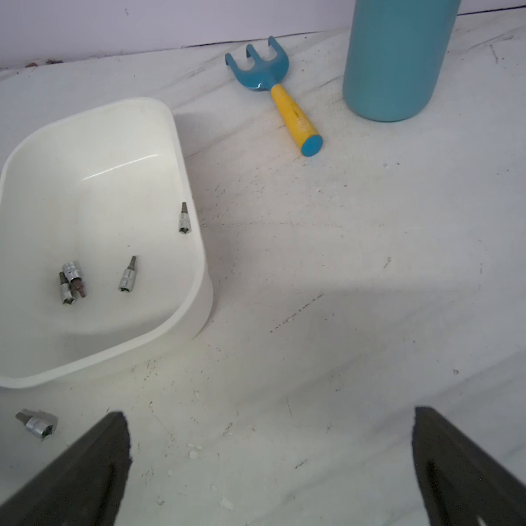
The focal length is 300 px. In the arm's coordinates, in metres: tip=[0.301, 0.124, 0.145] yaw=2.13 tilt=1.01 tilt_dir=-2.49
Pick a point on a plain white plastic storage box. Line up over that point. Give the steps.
Plain white plastic storage box: pixel (95, 189)
Where the gripper would land: (295, 437)
Gap right in the image ≈ -0.219 m
Gap up in the image ≈ 0.228 m
Image right, in the arm's axes = (cos(yaw), sin(yaw)) = (cos(2.13), sin(2.13)) = (-0.531, 0.848)
Image up, in the arm's axes = (-sin(yaw), cos(yaw)) = (-0.848, -0.531)
Move = gap right * image right + gap up * image up = -0.219 * (-0.531, 0.848) + 0.228 * (-0.848, -0.531) = (-0.077, -0.307) m
Goal = tip + move = (0.301, 0.124) + (-0.077, -0.307) = (0.224, -0.183) m
Length of the move = sqrt((-0.077)^2 + (-0.307)^2) = 0.317 m
Lined up to begin with (within 0.02 m)? 0.317 >= 0.02, so no
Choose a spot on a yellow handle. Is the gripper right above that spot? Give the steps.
Yellow handle: pixel (303, 130)
Where the gripper would land: (295, 437)
Gap right in the image ≈ 0.020 m
Gap up in the image ≈ 0.261 m
Image right, in the arm's axes = (cos(yaw), sin(yaw)) = (cos(2.13), sin(2.13)) = (-0.531, 0.848)
Image up, in the arm's axes = (-sin(yaw), cos(yaw)) = (-0.848, -0.531)
Move = gap right * image right + gap up * image up = 0.020 * (-0.531, 0.848) + 0.261 * (-0.848, -0.531) = (-0.232, -0.122) m
Goal = tip + move = (0.301, 0.124) + (-0.232, -0.122) = (0.069, 0.002) m
Length of the move = sqrt((-0.232)^2 + (-0.122)^2) = 0.262 m
Lined up (within 0.02 m)? 0.262 >= 0.02, so no
